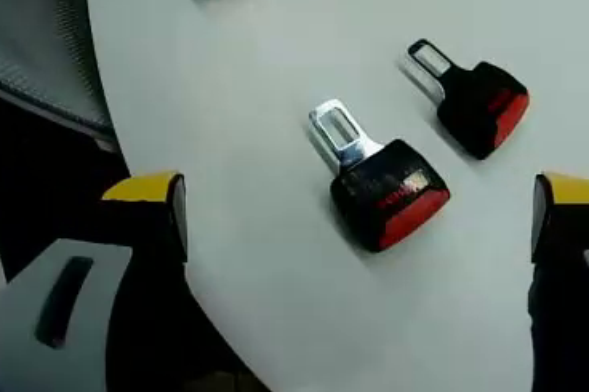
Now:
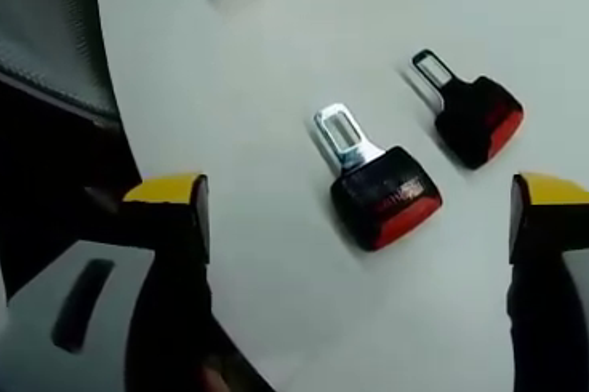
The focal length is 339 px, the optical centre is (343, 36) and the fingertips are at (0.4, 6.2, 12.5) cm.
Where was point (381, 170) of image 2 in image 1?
[382, 165]
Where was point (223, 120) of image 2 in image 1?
[216, 123]
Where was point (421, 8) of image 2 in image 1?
[414, 1]
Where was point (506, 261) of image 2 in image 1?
[527, 260]
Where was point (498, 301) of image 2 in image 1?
[517, 299]
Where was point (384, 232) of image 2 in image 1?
[389, 231]
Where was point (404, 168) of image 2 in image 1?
[406, 162]
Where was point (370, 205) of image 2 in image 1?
[372, 202]
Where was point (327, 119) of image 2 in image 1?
[322, 116]
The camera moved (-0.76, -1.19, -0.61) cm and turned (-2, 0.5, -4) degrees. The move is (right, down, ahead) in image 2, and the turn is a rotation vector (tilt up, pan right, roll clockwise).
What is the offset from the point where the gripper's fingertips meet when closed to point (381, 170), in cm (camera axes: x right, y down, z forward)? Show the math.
In image 1: (382, 165)
Lens distortion: too large to triangulate
Depth by eye ≈ 17.8 cm
Right of the camera ≈ 2.1 cm
Down from the camera ≈ 7.5 cm
Offset = (right, down, depth) - fingertips = (2.1, 7.5, 17.8) - (0.4, 6.2, 12.5) = (1.7, 1.3, 5.3) cm
Would closing now pinch that exact spot? no
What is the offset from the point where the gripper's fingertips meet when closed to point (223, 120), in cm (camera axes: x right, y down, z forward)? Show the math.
In image 1: (216, 123)
Lens distortion: small
With the camera's turn undone = (216, 123) rotated by (2, -0.5, 4) degrees = (208, 102)
Disparity in y = 102 - 120 = -18 px
Pixels from centre = 102 - 36 = 66 px
Depth = (focal length * move down - pixels from centre * move ahead) / disparity = (339 * (-1.19) - 66 * (-0.61)) / (-18) = (-403.41 - (-40.26)) / (-18) = -363.15 / (-18) = 20.2 cm
Right of the camera ≈ -7.7 cm
Down from the camera ≈ 5.4 cm
Offset = (right, down, depth) - fingertips = (-7.7, 5.4, 20.2) - (0.4, 6.2, 12.5) = (-8.1, -0.8, 7.7) cm
Would closing now pinch that exact spot? no
